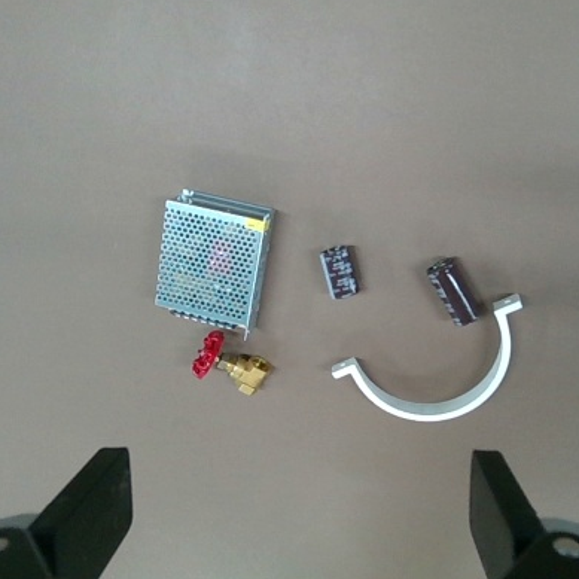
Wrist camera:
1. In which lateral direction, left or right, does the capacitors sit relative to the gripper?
right
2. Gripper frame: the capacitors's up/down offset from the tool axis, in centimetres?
1.9 up
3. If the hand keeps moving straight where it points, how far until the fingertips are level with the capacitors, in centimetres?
39.6
